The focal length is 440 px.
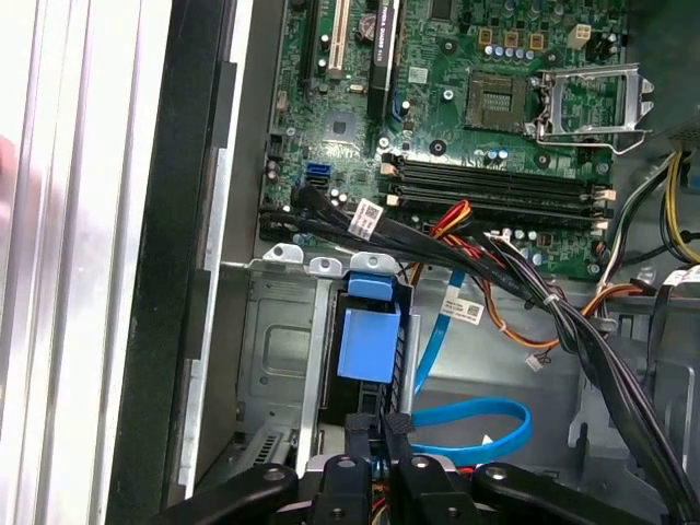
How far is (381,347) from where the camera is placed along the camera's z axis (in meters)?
0.17

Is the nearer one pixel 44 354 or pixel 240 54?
pixel 240 54

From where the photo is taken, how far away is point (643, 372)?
0.779 ft

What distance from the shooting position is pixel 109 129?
1.105 feet

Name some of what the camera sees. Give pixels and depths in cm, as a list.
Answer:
- disk (365, 338): 16.9 cm

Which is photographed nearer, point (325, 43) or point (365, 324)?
point (365, 324)

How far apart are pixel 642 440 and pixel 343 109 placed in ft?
0.88

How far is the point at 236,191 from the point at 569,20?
0.907ft

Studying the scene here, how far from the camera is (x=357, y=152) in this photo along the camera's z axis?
1.035 ft

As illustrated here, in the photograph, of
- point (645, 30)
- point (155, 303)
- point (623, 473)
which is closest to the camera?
point (155, 303)

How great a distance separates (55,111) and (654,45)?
1.452ft

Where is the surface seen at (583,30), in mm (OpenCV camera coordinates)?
(169, -170, 308)

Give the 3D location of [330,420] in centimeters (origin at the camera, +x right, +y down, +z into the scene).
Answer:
(-0.7, 6.1, 17.3)

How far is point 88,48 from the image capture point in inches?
13.32

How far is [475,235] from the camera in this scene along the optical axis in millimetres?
269

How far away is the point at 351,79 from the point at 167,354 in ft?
0.80

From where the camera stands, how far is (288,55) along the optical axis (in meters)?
0.32

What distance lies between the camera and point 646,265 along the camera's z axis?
31.9cm
